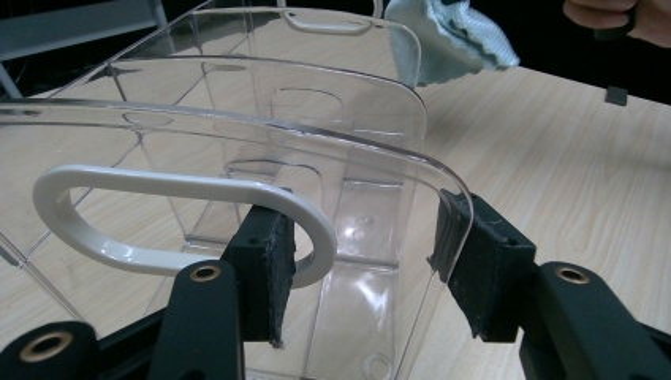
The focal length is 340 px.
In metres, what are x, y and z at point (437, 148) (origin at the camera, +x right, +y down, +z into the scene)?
(0.096, -0.040, 0.326)

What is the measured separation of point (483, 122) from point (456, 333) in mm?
243

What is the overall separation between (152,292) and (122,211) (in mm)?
83

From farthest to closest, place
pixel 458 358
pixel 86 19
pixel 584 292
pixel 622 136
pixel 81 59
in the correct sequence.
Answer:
1. pixel 81 59
2. pixel 86 19
3. pixel 622 136
4. pixel 458 358
5. pixel 584 292

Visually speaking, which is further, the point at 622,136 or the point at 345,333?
the point at 622,136

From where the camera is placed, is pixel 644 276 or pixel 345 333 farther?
pixel 644 276

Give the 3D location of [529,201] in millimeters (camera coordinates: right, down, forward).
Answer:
(154, 9, 272)

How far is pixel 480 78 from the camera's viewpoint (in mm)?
440

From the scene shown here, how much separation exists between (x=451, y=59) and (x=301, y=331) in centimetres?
22.0

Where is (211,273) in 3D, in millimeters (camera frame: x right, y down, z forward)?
(-25, 17, 70)

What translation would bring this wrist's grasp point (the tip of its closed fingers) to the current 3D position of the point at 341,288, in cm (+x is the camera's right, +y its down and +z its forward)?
(-0.6, 5.4, 9.9)

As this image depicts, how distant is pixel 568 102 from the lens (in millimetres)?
396

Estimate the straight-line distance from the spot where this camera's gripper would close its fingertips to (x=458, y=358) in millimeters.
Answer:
120

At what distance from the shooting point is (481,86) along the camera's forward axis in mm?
423

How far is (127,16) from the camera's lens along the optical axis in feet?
5.560

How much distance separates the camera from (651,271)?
225 millimetres

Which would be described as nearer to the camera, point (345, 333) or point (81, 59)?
point (345, 333)

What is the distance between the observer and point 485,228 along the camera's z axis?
0.076 m

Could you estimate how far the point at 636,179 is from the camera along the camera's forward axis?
29.4cm

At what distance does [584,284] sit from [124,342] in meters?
0.086

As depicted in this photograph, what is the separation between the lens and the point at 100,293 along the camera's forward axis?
0.682 ft

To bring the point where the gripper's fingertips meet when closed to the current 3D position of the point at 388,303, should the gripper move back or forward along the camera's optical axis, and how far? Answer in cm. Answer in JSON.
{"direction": "forward", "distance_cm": 9.2}

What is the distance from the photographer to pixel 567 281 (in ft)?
0.213

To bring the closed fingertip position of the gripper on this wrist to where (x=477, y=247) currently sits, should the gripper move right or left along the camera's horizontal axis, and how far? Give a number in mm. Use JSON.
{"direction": "right", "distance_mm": 23}

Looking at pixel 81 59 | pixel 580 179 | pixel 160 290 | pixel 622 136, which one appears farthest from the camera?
pixel 81 59

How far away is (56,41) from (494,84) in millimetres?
1912

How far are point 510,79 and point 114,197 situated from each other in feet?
1.503
